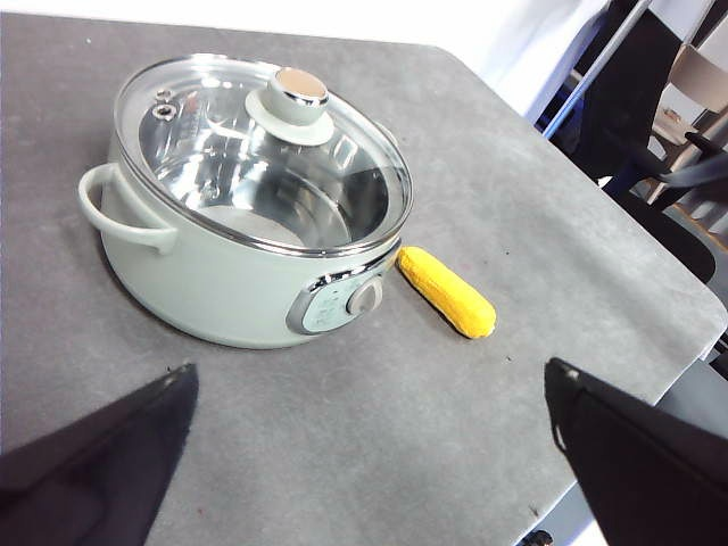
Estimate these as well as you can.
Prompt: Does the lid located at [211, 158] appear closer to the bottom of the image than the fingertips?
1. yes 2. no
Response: 2. no

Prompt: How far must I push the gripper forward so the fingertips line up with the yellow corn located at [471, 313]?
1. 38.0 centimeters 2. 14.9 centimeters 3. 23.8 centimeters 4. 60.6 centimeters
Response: 1. 38.0 centimeters

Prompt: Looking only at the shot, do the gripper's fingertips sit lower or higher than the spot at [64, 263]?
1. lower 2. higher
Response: 1. lower

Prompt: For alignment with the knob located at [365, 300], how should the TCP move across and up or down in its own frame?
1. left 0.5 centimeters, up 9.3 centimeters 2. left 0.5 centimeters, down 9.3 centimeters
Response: 2. left 0.5 centimeters, down 9.3 centimeters

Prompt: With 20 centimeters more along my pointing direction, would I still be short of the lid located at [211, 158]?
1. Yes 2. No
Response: 1. Yes

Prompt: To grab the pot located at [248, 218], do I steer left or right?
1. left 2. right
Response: 1. left

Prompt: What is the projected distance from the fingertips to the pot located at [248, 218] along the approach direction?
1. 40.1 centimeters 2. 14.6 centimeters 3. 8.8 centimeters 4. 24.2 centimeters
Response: 1. 40.1 centimeters

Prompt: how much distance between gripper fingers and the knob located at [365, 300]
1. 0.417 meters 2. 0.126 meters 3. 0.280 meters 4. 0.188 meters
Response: 3. 0.280 meters

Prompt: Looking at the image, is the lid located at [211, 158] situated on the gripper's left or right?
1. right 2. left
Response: 2. left

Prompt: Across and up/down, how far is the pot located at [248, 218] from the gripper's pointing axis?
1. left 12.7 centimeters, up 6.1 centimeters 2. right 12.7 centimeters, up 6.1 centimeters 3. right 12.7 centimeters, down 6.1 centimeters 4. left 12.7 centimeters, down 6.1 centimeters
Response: 4. left 12.7 centimeters, down 6.1 centimeters

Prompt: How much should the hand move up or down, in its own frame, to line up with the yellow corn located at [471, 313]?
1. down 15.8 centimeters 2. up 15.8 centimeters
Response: 1. down 15.8 centimeters

